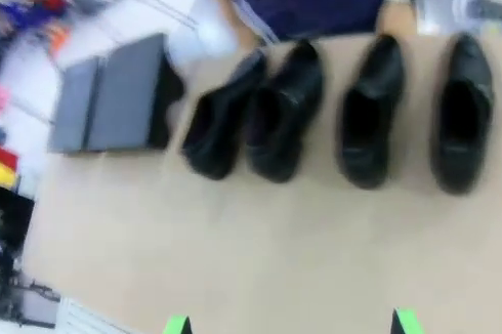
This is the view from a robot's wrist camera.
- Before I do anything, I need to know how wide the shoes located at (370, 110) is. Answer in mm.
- 69 mm.
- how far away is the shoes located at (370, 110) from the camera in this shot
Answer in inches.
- 19.3 in.
